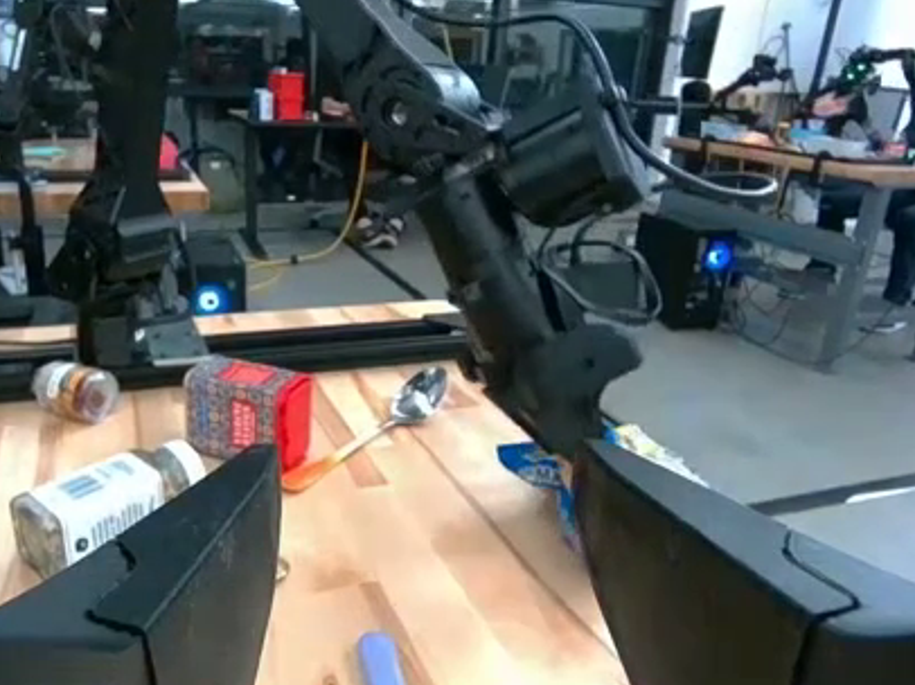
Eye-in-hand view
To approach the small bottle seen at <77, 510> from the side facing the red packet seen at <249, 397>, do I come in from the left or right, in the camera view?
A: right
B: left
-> A: right
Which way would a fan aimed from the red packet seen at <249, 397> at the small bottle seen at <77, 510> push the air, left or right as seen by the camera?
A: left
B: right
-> A: left
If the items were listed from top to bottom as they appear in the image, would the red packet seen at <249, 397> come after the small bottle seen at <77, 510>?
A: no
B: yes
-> A: no
